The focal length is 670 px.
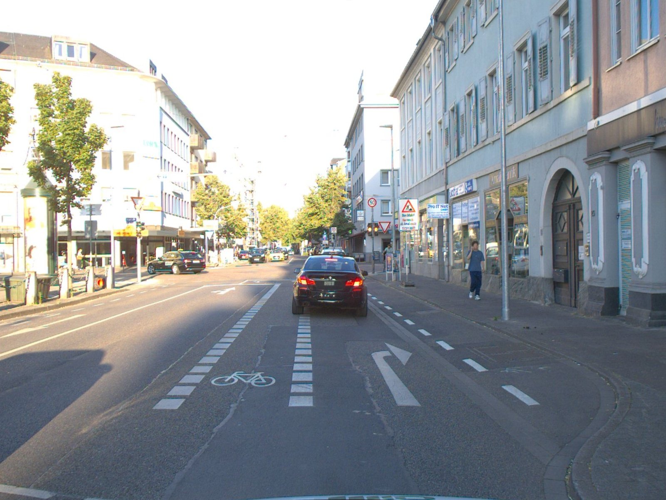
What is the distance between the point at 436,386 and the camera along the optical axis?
8.01m

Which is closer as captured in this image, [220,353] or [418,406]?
[418,406]

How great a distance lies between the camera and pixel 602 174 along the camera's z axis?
13.9m

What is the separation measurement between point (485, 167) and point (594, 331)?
12.5 meters

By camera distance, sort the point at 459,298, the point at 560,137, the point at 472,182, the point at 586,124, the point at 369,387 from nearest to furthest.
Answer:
the point at 369,387 → the point at 586,124 → the point at 560,137 → the point at 459,298 → the point at 472,182

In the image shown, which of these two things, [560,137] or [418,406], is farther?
[560,137]

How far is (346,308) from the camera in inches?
626

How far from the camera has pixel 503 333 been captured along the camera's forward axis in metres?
12.3

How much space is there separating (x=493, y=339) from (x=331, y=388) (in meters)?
4.54

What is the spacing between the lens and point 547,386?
765 cm

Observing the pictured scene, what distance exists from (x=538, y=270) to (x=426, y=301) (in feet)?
12.3

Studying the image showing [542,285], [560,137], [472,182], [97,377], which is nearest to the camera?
[97,377]

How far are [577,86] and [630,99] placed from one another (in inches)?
98.2

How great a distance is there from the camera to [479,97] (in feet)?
76.9

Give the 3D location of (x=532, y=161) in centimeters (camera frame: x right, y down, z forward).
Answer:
(548, -232, 1836)

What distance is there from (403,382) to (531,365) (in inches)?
72.3

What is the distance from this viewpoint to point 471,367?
9179 millimetres

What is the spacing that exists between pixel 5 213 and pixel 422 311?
4765 centimetres

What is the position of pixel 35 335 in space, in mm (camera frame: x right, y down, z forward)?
(-6278, 1713, 14325)

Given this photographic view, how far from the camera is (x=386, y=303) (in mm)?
20920

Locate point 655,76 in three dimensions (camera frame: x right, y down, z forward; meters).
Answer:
(5.75, -2.95, 11.86)

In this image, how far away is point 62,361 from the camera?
9943mm

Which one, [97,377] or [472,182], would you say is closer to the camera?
[97,377]
